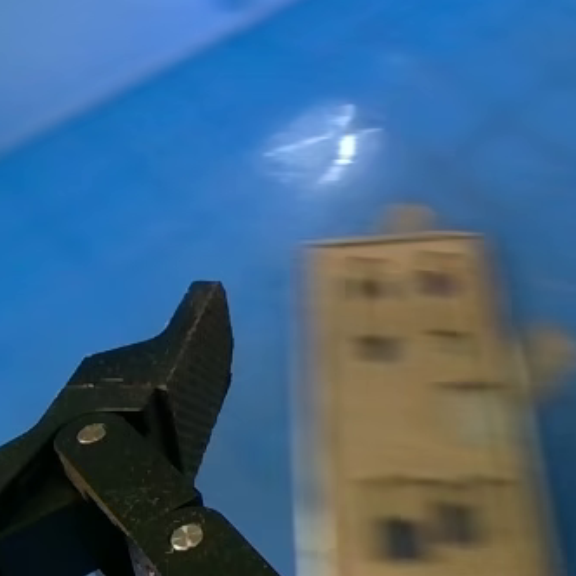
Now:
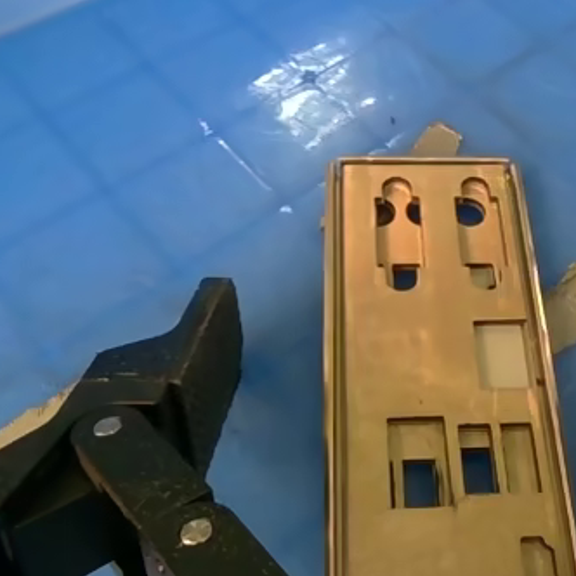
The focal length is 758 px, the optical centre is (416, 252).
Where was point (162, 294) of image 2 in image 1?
hidden
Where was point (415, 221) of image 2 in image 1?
[385, 295]
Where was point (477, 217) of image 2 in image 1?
[446, 288]
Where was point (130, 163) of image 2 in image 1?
[123, 258]
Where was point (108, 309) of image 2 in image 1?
hidden
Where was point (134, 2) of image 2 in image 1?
[124, 107]
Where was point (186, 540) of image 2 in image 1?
on the gripper
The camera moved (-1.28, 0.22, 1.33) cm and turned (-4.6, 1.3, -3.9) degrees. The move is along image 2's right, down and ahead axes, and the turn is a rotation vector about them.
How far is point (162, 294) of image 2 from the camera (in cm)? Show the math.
Same point in image 1: hidden, so can't triangulate
Depth ~ 18.5 cm
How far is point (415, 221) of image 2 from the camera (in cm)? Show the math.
Same point in image 1: (385, 295)
Lens distortion: small
Corrected for the turn = (385, 295) rotated by (4.6, -1.3, 3.9) degrees = (367, 231)
Shift in x = 367 - 415 = -48 px
Pixels from centre = 367 - 416 = -49 px
Depth = (focal length * move right - pixels from centre * move ahead) / shift = (758 * (-1.28) - (-49) * 1.33) / (-48) = (-970.24 - (-65.17)) / (-48) = -905.07 / (-48) = 18.9 cm
